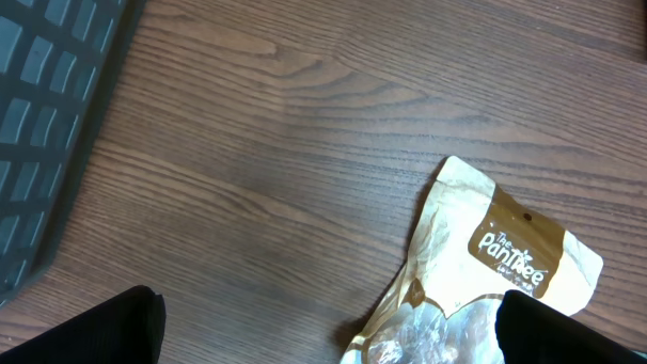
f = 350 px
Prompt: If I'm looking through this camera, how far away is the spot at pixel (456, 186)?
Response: ~27.1 cm

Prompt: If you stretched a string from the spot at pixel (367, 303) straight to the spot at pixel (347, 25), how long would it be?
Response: ~23.4 cm

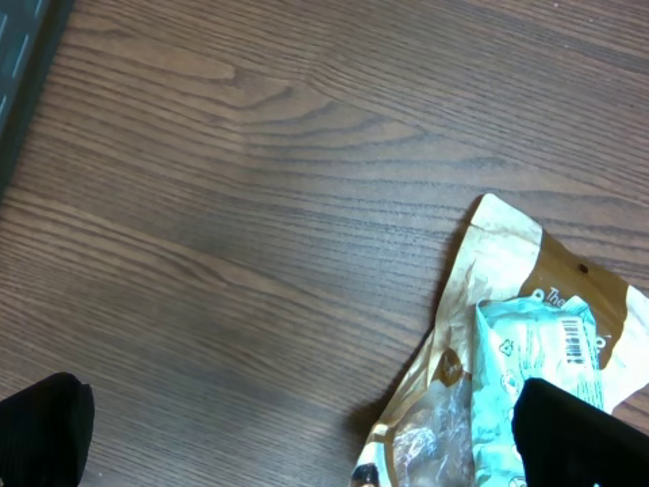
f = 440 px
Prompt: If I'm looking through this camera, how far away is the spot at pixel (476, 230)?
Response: ~27.9 cm

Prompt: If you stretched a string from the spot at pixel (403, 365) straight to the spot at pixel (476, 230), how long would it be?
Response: ~9.9 cm

